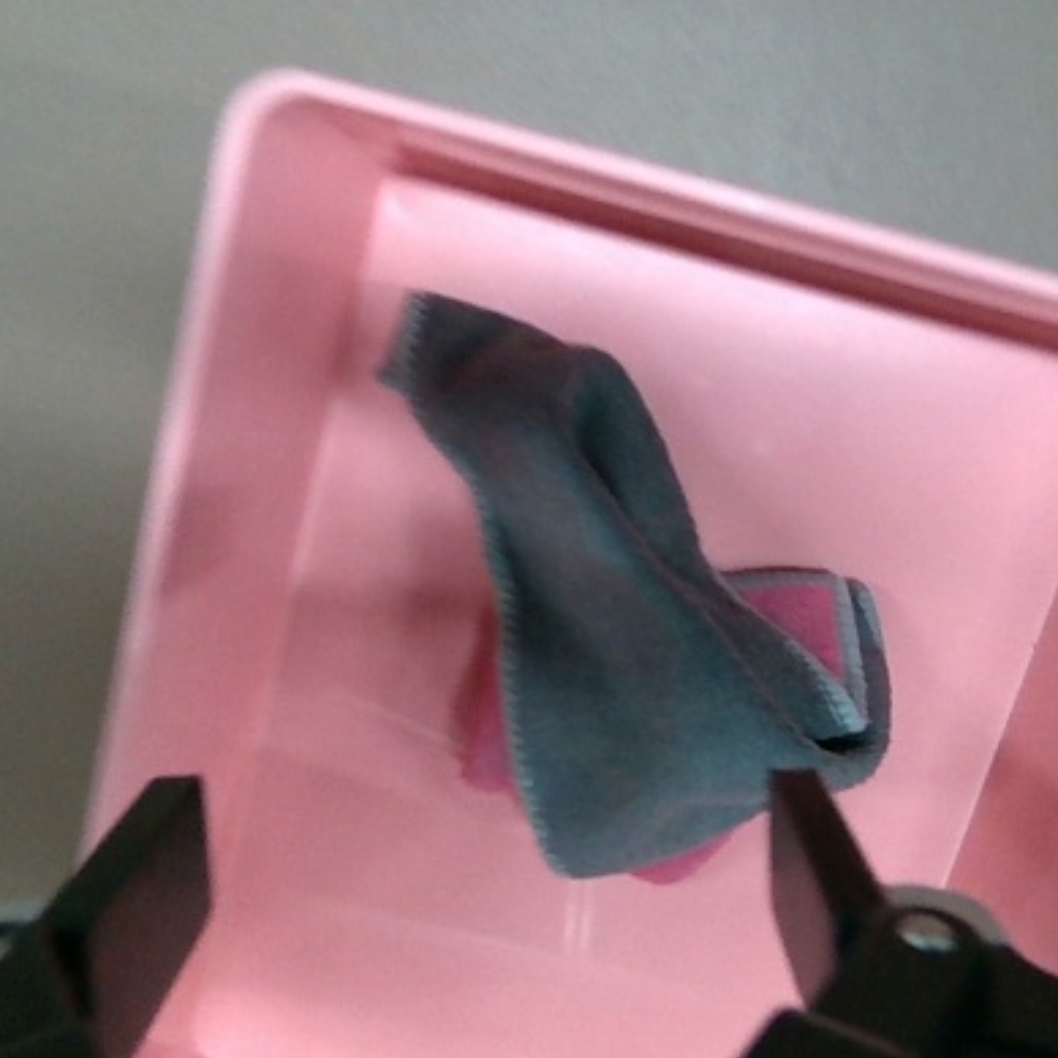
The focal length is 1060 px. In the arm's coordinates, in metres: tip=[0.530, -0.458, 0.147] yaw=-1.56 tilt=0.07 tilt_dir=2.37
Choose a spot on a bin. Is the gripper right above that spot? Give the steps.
Bin: pixel (273, 297)
Spot straight below the gripper: (534, 585)
Offset right in the image ≈ -0.057 m
Offset up in the image ≈ 0.073 m
Image right, in the arm's axes = (cos(yaw), sin(yaw)) = (cos(-1.56), sin(-1.56)) = (0.011, -1.000)
Image up, in the arm's axes = (-sin(yaw), cos(yaw)) = (1.000, 0.011)
Move = offset right × image right + offset up × image up = -0.057 × (0.011, -1.000) + 0.073 × (1.000, 0.011) = (0.072, 0.058) m
Goal = tip + move = (0.530, -0.458) + (0.072, 0.058) = (0.602, -0.400) m
Distance to move = √(0.072² + 0.058²) = 0.092 m
Lined up (within 0.02 m)? 0.092 ≥ 0.02, so no
